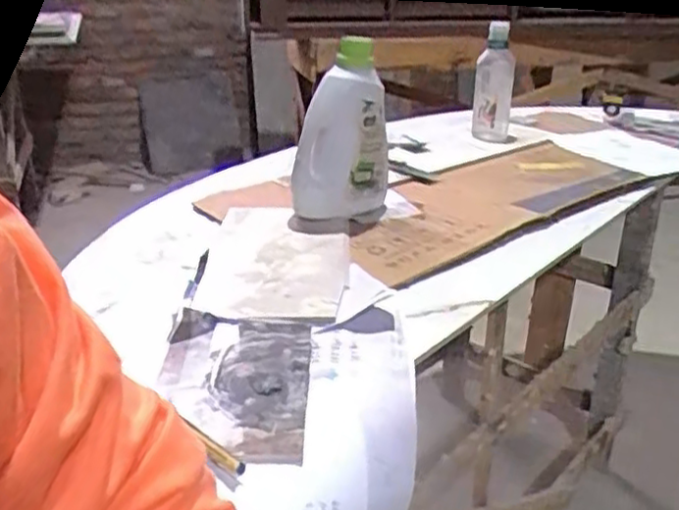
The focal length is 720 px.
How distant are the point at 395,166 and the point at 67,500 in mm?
1022

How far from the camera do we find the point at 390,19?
1.023 metres

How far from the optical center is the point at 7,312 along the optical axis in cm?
24.2

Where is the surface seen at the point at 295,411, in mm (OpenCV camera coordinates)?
(-44, 157, 727)

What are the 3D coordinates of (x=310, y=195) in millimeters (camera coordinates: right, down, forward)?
(-43, -88, 1068)

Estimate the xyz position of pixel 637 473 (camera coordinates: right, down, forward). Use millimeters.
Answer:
(705, 517, 1712)

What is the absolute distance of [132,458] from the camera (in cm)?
28.9

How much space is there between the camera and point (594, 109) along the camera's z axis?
1694 millimetres

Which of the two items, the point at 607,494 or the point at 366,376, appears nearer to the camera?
the point at 366,376

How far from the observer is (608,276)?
1.608 meters

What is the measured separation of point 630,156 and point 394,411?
2.981ft

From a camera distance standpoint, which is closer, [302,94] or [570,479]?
[570,479]

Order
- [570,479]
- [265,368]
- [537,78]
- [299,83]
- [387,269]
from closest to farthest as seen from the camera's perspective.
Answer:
[265,368] < [387,269] < [570,479] < [537,78] < [299,83]

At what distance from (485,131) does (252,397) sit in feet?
2.835

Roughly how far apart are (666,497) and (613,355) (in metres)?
0.362

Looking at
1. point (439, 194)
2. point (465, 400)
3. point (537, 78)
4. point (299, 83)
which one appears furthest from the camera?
point (299, 83)

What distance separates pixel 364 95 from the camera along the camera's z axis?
1007 mm

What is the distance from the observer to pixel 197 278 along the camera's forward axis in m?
0.962

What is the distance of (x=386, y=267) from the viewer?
98.8 centimetres

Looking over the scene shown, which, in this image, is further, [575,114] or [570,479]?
[575,114]

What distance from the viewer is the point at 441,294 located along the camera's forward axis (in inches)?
36.70

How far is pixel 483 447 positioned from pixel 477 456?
17 mm

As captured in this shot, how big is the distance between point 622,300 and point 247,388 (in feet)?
3.486
